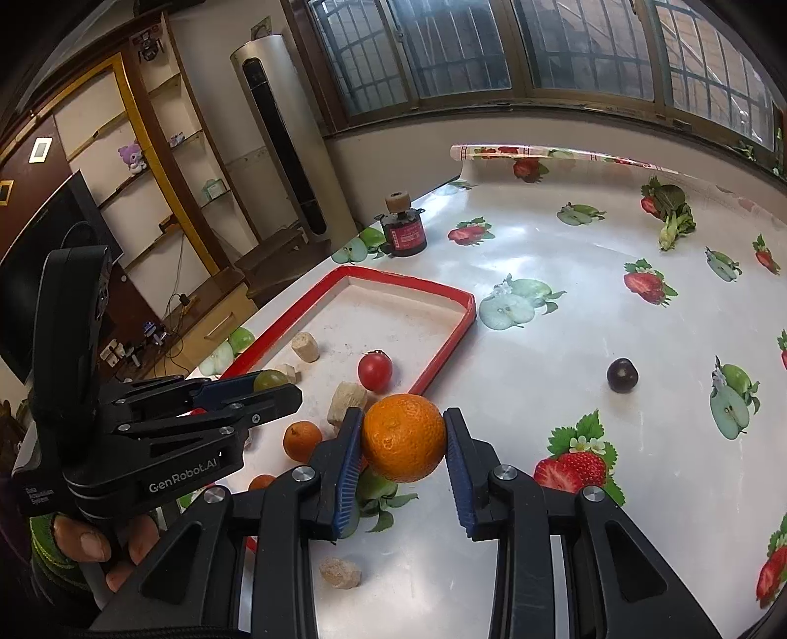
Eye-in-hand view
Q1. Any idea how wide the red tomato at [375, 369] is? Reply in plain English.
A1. From the image, the width of the red tomato at [375, 369] is estimated at 3.1 cm.

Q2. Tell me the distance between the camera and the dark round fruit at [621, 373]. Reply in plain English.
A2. From the viewpoint of this photo, the dark round fruit at [621, 373] is 19.6 cm away.

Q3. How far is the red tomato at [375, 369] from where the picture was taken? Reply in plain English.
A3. The camera sees the red tomato at [375, 369] at a depth of 26.3 cm.

